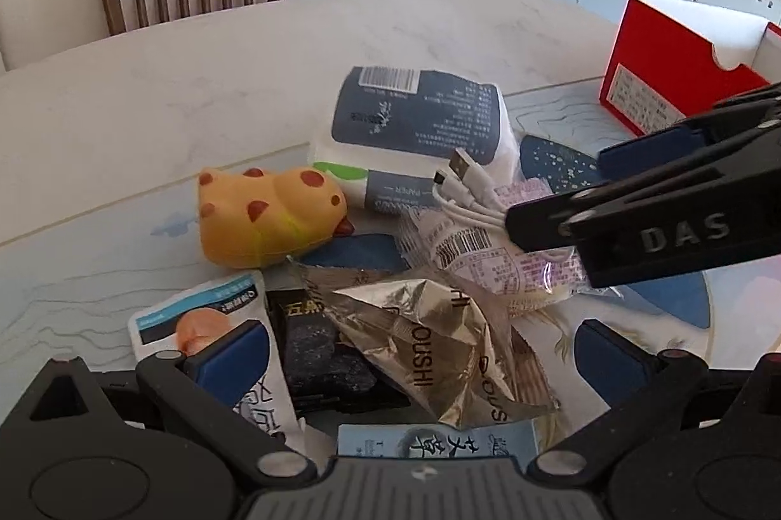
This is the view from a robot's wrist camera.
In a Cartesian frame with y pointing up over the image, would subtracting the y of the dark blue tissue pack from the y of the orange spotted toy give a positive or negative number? negative
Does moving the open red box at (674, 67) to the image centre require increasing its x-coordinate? no
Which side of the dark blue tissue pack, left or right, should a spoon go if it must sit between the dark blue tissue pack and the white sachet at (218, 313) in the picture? left
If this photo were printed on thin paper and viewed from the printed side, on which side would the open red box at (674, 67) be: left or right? right
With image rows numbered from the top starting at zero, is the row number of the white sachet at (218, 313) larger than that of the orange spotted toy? yes
